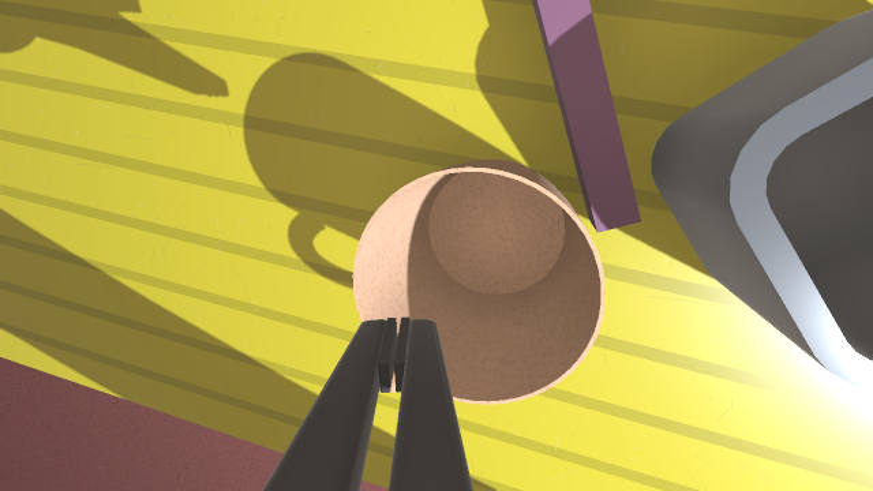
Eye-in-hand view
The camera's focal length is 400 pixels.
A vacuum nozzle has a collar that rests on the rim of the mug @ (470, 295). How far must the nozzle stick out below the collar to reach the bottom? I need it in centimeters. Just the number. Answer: 8.3
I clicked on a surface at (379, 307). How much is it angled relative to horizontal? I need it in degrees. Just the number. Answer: 89
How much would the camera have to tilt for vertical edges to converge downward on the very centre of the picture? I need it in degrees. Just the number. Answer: 20
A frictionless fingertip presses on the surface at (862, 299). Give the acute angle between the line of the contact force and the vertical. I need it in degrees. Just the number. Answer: 90
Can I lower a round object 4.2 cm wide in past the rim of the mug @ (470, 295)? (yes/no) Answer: yes
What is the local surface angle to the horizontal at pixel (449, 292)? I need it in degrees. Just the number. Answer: 86
